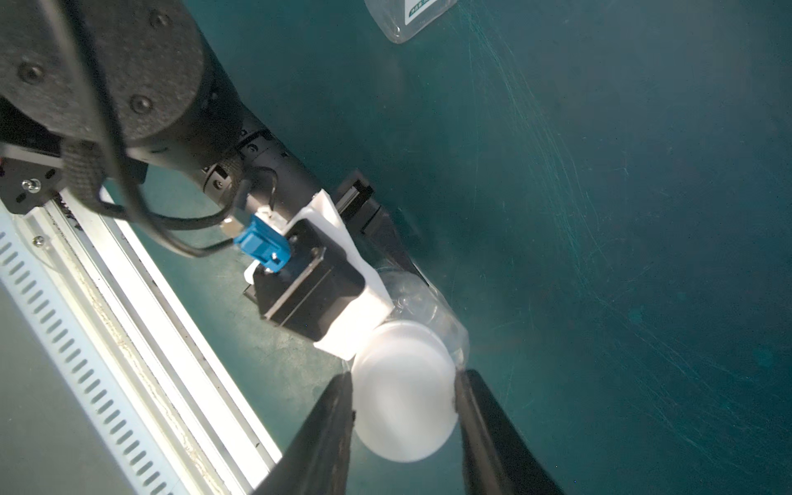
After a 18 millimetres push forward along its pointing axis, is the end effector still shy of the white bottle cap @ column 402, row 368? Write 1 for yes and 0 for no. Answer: 0
